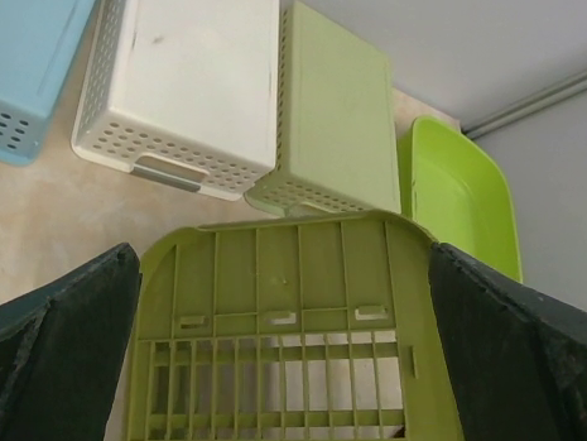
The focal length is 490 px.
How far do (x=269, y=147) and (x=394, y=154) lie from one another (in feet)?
0.736

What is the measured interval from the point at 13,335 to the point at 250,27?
55.5 cm

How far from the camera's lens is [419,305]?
380 millimetres

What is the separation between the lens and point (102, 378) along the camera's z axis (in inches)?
4.76

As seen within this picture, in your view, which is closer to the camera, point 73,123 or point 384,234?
point 384,234

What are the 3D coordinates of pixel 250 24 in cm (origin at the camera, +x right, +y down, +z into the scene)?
(-5.2, -23.5, 57.8)

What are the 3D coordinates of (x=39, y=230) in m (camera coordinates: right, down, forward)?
(-0.235, 0.009, 0.449)

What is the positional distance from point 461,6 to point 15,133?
24.79 inches

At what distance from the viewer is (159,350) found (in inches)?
16.09

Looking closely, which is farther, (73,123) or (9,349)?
(73,123)

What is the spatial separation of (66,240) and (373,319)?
29.2 cm

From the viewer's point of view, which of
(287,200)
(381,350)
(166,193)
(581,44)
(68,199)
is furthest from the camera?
(581,44)

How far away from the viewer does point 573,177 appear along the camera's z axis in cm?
88.4

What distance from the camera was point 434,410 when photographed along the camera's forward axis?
35.6 cm

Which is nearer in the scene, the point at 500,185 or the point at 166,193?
the point at 166,193

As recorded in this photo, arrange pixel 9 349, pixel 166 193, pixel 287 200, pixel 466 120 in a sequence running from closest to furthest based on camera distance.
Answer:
pixel 9 349, pixel 166 193, pixel 287 200, pixel 466 120

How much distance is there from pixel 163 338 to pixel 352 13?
0.554m

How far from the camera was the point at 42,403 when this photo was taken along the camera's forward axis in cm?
9.2

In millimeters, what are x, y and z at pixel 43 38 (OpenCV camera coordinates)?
(-217, -157, 411)

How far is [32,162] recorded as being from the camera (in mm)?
460

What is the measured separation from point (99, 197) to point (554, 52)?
77.2 centimetres

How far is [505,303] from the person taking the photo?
98 mm

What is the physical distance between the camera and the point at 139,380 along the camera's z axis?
1.319 ft
